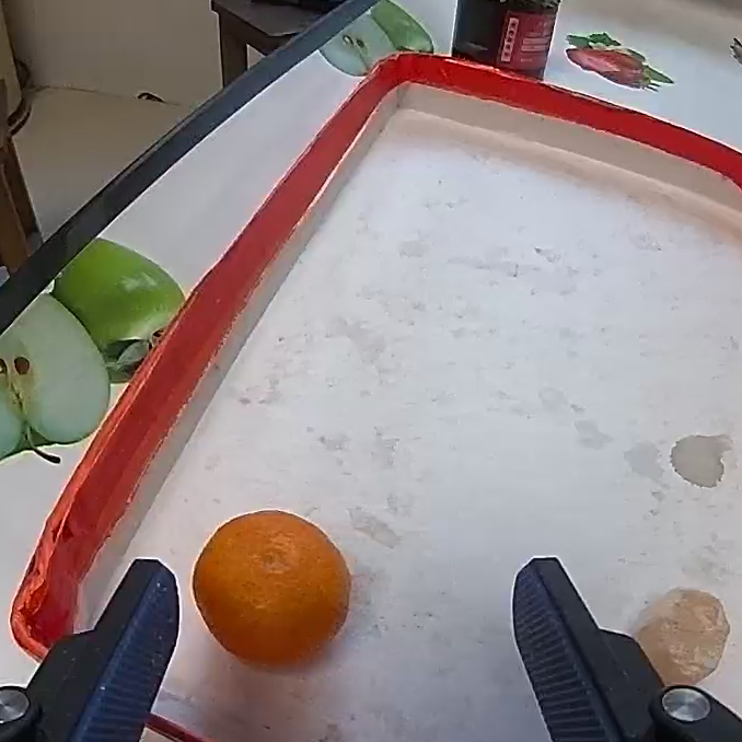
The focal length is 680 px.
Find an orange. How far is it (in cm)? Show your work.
Location: (270, 580)
Edges: (215, 532), (326, 643)
Size in the image = sqrt((326 - 215)^2 + (643 - 532)^2) = 157 px
Physical size: about 3.5 cm
Depth = focal length * physical size / size in the image = 680 * 3.5 / 157 = 15.2 cm
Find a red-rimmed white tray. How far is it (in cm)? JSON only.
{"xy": [514, 319], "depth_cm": 22.9}
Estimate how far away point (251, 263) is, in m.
0.21
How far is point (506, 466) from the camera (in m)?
0.19
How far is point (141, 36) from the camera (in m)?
1.63
